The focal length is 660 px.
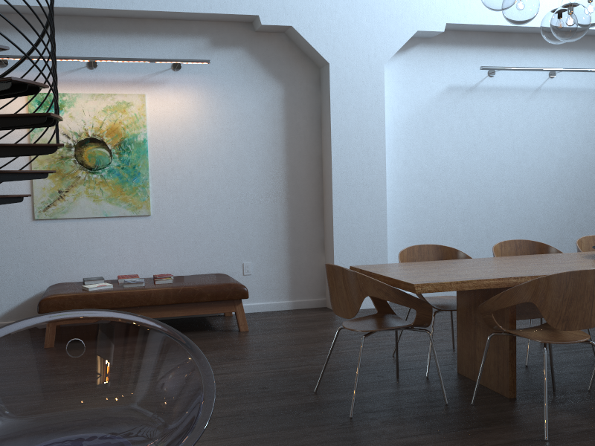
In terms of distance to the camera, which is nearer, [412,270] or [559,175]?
[412,270]

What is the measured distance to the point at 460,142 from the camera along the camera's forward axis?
752 centimetres

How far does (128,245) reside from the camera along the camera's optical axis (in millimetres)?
6536

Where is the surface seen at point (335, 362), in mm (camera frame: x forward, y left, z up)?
(4815, -275, -1022)

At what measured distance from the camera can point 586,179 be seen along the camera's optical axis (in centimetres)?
801

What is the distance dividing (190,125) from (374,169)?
194cm

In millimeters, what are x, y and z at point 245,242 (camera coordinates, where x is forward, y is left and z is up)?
(6867, 540, -206)

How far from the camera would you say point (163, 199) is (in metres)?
6.61

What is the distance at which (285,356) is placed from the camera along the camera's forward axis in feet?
16.5

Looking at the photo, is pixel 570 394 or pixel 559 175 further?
pixel 559 175

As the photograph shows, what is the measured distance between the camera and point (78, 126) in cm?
636

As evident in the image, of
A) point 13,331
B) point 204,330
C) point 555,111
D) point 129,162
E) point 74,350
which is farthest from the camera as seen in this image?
point 555,111

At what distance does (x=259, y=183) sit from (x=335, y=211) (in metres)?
0.85

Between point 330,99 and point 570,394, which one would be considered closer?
point 570,394

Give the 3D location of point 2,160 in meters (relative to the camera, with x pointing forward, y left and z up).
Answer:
(6.18, 2.78, 0.59)

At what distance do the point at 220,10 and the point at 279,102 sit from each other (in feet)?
3.60

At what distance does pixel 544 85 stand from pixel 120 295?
5.39 m

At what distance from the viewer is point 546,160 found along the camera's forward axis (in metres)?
7.84

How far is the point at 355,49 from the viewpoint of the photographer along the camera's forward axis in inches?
268

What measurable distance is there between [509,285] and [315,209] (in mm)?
3591

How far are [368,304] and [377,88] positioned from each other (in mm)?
2260

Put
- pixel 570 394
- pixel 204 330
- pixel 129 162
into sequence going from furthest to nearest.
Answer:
pixel 129 162 > pixel 204 330 > pixel 570 394

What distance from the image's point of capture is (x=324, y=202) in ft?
23.1
